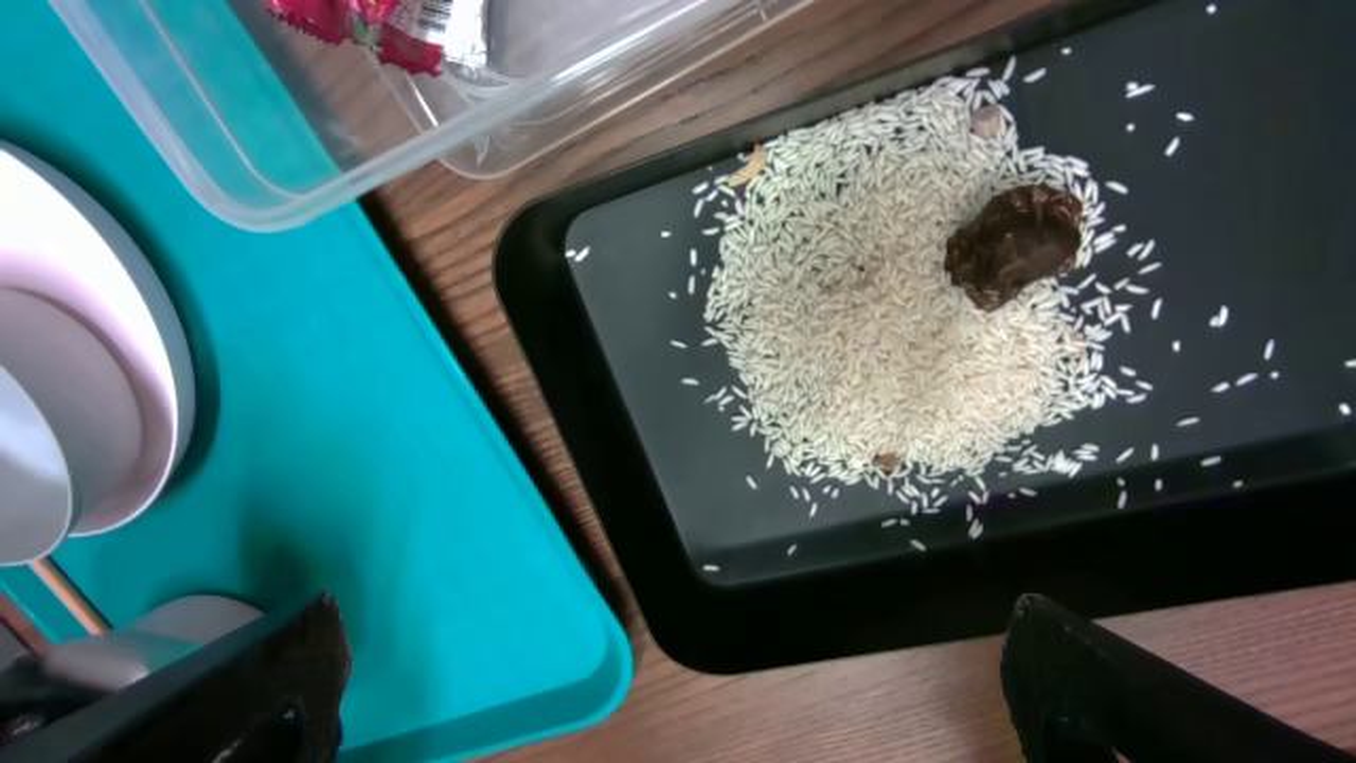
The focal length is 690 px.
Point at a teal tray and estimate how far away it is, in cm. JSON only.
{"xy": [354, 494], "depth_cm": 31.0}
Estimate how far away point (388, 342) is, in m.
0.28
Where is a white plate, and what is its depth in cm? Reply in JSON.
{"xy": [73, 261], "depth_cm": 27.5}
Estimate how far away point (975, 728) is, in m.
0.30
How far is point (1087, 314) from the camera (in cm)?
22.7
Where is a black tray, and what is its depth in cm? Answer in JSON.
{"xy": [1240, 204], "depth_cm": 20.9}
